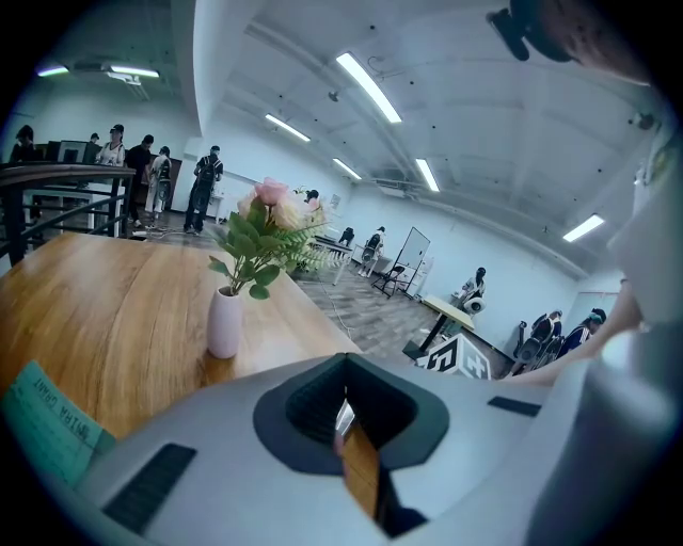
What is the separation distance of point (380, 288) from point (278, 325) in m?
3.709

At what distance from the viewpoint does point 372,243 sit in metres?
4.438

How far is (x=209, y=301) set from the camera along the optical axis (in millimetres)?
333

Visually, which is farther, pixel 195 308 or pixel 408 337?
pixel 408 337

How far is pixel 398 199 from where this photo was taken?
5028 mm

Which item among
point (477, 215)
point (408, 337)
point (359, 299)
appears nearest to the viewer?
point (408, 337)

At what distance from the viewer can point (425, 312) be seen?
139.83 inches

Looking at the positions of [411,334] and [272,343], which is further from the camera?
[411,334]

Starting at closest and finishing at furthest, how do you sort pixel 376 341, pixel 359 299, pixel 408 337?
pixel 376 341
pixel 408 337
pixel 359 299

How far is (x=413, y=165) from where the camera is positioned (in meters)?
3.586

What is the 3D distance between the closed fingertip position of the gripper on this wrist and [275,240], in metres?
0.134

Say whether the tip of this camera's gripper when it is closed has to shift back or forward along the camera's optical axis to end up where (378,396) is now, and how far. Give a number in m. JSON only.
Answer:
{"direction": "back", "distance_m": 0.043}

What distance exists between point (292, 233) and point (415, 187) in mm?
5461

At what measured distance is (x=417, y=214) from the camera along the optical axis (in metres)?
4.612

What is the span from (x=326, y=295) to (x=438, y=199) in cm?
422.8

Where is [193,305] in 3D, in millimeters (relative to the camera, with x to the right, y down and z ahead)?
(-341, 77, 292)

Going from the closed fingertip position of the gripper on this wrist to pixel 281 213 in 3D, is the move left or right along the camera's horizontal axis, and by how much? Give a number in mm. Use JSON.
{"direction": "left", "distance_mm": 74}

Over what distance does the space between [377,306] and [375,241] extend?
2192mm

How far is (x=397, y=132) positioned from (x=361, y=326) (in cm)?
400.0

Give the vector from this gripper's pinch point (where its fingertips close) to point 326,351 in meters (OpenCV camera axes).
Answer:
(-0.043, 0.136, 0.249)

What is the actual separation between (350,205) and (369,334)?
521.3 cm

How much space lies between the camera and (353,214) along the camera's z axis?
5819 millimetres

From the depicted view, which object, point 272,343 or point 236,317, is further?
point 272,343

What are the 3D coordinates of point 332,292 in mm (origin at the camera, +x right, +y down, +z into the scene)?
(-142, 344, 2664)

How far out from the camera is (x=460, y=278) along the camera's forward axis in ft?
11.835

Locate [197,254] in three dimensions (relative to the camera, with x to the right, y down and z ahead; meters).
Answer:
(-0.559, -0.070, 0.506)

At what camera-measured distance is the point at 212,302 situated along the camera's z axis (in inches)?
7.82
